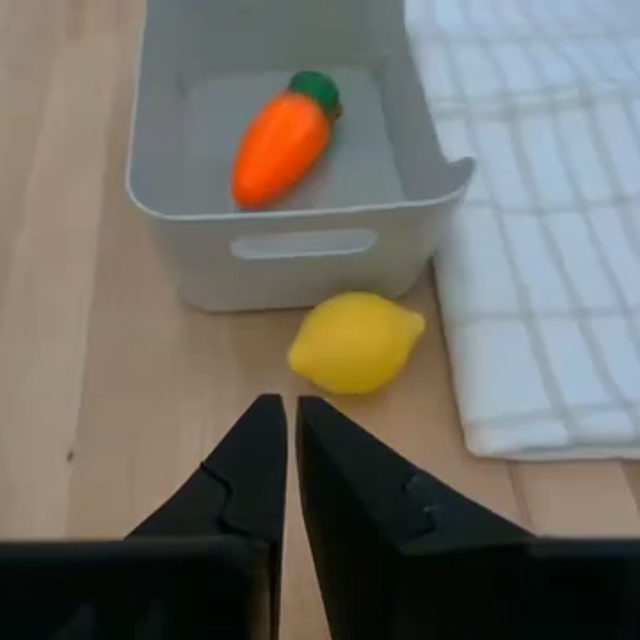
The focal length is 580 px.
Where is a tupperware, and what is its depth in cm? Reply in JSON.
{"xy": [281, 223], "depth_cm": 21.4}
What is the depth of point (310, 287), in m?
0.262
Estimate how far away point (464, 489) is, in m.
0.235
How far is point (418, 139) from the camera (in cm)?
28.4
